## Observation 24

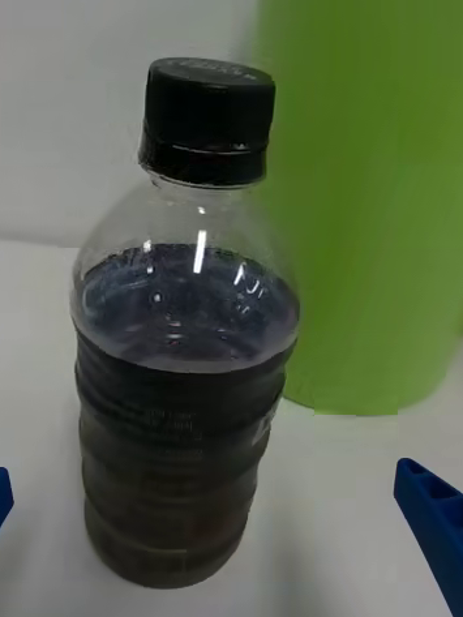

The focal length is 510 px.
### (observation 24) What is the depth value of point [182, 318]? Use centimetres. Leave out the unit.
12.6

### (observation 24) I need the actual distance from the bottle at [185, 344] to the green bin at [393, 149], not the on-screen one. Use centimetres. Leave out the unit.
13.4

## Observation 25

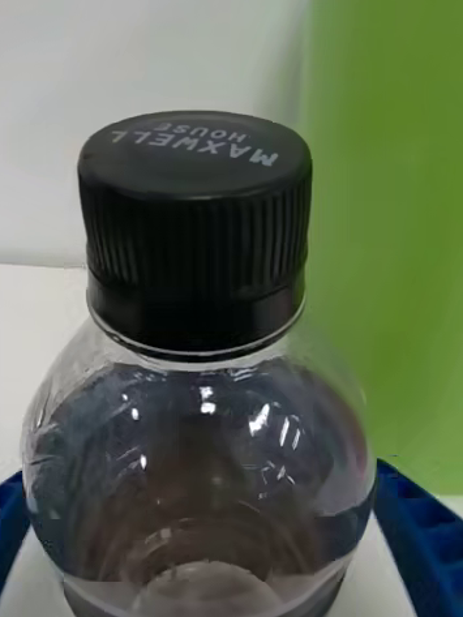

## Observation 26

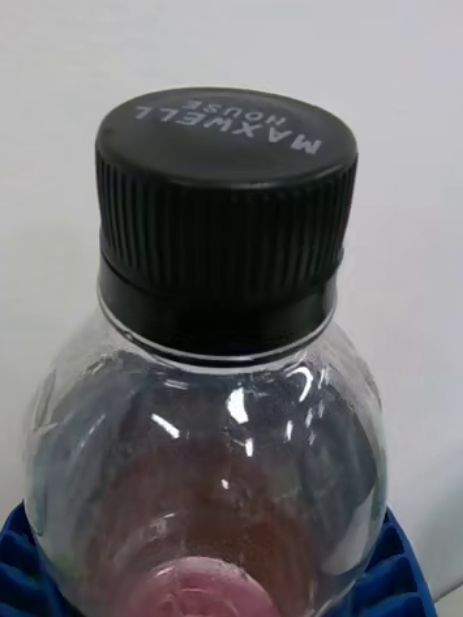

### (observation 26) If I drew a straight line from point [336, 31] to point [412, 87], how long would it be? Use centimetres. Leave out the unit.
4.6

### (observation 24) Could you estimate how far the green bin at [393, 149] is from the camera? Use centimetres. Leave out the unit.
21.0

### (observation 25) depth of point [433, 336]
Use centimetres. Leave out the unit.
18.5

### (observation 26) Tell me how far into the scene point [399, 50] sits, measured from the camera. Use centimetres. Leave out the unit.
22.1

